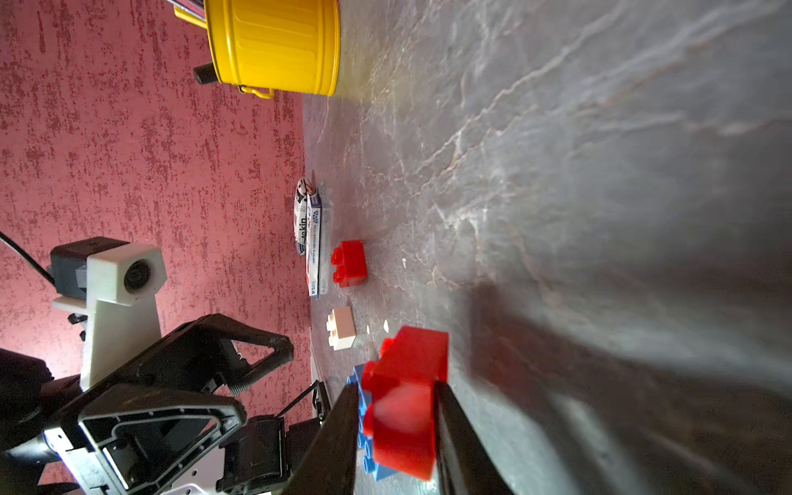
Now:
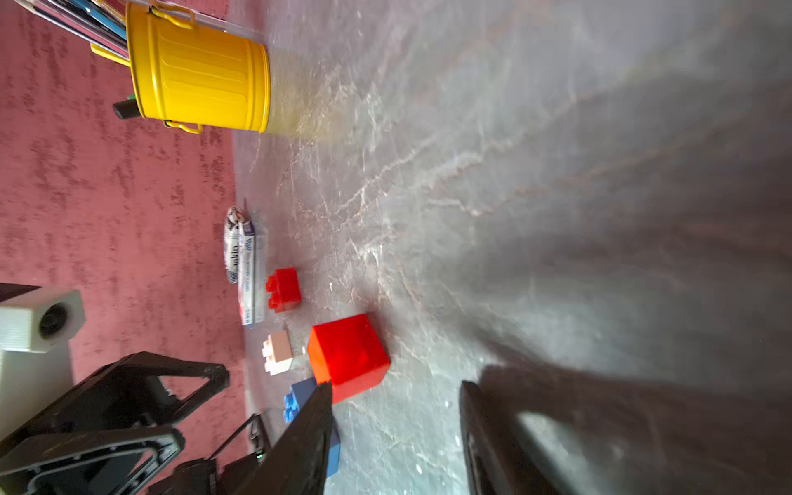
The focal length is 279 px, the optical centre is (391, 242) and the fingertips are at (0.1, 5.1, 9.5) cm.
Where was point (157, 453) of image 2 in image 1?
[220, 422]
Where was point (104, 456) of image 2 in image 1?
[174, 416]
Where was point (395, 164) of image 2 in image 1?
[521, 83]
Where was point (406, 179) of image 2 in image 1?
[544, 101]
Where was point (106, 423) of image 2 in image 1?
[185, 376]
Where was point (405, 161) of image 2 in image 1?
[542, 73]
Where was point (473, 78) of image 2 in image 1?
out of view
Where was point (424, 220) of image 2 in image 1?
[578, 162]
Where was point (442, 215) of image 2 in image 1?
[623, 147]
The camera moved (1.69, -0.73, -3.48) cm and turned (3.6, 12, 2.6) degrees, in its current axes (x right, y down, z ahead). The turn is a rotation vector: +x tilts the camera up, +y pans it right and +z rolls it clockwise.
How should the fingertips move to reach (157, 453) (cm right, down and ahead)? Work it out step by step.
Same point in image 1: (220, 422)
Lens distortion: small
With the camera's turn undone = (220, 422) rotated by (-3.6, -12, -2.6) degrees = (125, 494)
Shift in y = 494 − 453 = 41 px
Pixels from centre = 494 − 242 = 252 px
Depth = (focal length × move down − pixels from centre × move ahead) / shift = (279 × (-0.73) − 252 × (-3.48)) / 41 = (-203.67 − (-876.96)) / 41 = 673.29 / 41 = 16.4 cm
Right of the camera ≈ -13.8 cm
Down from the camera ≈ 11.6 cm
From the fingertips = (right, down, depth) − fingertips = (-13.8, 11.6, 16.4) − (0.1, 5.1, 9.5) = (-13.9, 6.5, 6.9) cm
Would closing now pinch that exact spot? no
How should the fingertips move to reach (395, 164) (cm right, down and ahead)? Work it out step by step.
Same point in image 1: (521, 83)
Lens distortion: small
With the camera's turn undone = (521, 83) rotated by (-3.6, -12, -2.6) degrees = (446, 111)
Shift in y = 111 − 164 = -53 px
Pixels from centre = 111 − 242 = -131 px
Depth = (focal length × move down − pixels from centre × move ahead) / shift = (279 × (-0.73) − (-131) × (-3.48)) / (-53) = (-203.67 − 455.88) / (-53) = -659.55 / (-53) = 12.4 cm
Right of the camera ≈ 0.2 cm
Down from the camera ≈ -3.3 cm
From the fingertips = (right, down, depth) − fingertips = (0.2, -3.3, 12.4) − (0.1, 5.1, 9.5) = (0.1, -8.4, 2.9) cm
Would closing now pinch that exact spot? no
